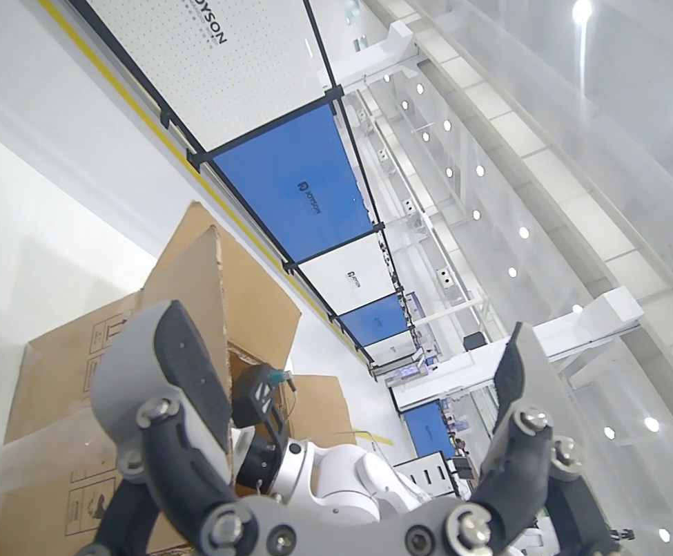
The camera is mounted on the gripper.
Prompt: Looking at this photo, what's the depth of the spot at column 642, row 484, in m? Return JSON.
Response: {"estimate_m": 5.015}

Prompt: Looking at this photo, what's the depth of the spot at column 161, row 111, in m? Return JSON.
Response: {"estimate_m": 2.264}

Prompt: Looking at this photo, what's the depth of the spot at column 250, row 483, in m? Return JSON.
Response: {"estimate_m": 0.340}

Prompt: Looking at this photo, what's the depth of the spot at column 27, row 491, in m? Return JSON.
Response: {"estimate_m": 0.254}

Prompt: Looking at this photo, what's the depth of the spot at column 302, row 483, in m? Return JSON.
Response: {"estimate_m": 0.344}

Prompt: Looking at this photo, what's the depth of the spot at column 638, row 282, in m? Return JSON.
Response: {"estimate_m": 5.257}

